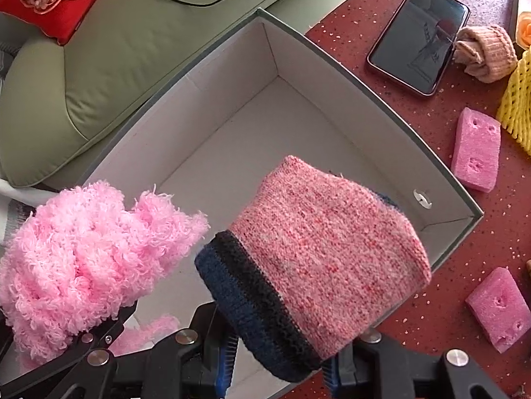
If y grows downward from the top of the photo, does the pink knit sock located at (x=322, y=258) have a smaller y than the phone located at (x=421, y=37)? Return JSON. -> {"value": "no"}
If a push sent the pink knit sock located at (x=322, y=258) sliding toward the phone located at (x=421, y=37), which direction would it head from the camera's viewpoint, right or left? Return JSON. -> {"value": "right"}
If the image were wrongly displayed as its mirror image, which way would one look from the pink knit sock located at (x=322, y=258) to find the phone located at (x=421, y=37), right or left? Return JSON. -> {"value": "left"}
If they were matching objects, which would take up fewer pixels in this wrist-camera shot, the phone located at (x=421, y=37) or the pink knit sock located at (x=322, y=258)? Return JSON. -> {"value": "the phone"}
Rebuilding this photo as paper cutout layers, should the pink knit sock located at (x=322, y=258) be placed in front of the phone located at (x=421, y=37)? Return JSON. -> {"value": "yes"}
